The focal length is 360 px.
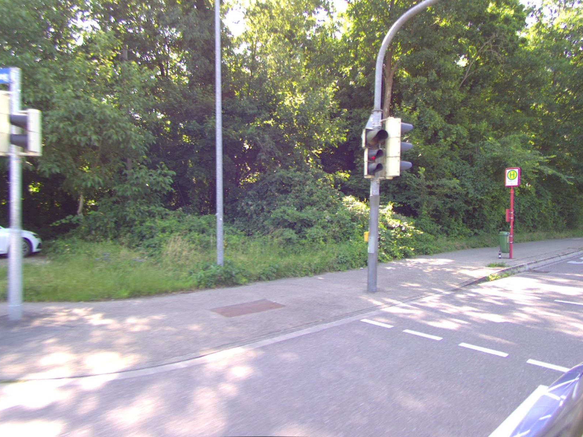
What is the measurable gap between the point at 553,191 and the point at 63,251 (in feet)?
105

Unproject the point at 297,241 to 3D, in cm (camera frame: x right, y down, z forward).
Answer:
(16, 71, 1189)

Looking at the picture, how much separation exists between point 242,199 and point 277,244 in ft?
15.8

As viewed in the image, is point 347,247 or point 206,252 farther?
point 347,247

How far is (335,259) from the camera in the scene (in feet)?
35.1

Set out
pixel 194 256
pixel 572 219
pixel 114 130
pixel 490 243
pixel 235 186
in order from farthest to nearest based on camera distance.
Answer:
pixel 572 219, pixel 490 243, pixel 235 186, pixel 114 130, pixel 194 256

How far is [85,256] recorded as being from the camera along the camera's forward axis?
9034 millimetres

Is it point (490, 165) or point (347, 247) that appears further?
point (490, 165)

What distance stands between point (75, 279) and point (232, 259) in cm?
361

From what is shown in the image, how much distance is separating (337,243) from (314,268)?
8.04ft

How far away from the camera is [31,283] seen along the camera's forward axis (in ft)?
21.3

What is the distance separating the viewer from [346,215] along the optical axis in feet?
42.8

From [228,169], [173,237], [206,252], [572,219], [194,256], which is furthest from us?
[572,219]

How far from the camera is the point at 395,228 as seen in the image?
14084 millimetres

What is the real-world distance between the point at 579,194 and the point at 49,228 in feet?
128

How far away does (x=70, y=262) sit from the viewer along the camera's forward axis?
853 centimetres

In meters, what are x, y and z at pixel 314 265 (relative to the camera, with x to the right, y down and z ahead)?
(0.60, 1.24, 9.95)

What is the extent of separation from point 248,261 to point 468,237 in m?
13.3

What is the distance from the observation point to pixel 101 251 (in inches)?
323

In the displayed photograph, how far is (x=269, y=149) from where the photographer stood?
48.2 feet

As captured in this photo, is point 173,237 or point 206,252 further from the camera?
point 173,237

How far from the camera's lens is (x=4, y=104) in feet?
16.1

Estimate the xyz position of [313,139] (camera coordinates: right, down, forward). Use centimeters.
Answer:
(92, -333, 1590)
